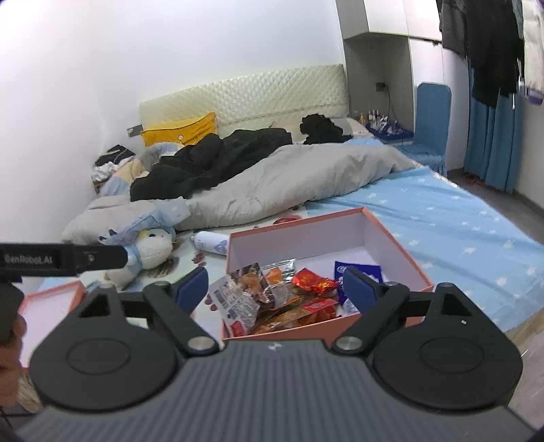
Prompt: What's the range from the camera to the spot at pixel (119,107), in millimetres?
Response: ~1849mm

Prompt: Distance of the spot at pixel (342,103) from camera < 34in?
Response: no

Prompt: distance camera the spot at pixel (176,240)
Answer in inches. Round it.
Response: ~31in

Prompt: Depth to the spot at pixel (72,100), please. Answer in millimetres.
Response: ~1390mm

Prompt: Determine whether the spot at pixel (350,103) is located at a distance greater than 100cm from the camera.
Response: yes

